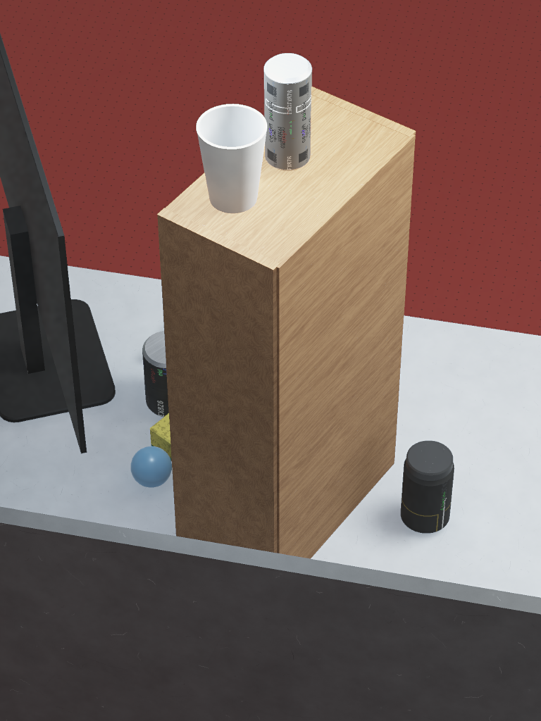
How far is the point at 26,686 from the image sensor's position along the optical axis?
2.186 meters

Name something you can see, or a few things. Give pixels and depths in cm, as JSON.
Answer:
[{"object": "can", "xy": [287, 111], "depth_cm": 223.1}, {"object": "jar", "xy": [427, 486], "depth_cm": 259.8}]

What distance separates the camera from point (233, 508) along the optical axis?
2527mm

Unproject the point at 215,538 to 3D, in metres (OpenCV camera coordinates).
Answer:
(-0.071, 0.233, 2.598)

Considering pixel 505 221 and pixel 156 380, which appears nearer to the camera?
pixel 156 380

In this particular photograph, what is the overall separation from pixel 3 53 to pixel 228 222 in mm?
509

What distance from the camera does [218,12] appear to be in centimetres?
497.2

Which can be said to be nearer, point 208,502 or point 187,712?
point 187,712

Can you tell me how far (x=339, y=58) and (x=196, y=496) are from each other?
246.3 cm

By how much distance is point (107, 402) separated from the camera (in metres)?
2.839

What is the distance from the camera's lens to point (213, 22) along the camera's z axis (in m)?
4.941

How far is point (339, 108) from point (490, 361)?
647 millimetres

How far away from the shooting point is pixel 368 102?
15.479 feet

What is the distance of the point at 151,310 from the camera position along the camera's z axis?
2.975m

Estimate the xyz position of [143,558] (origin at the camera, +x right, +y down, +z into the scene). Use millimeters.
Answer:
(-126, 196, 1976)

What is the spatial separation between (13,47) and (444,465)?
259.6 cm

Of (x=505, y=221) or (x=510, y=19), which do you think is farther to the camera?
(x=510, y=19)

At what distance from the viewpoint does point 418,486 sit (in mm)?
2603
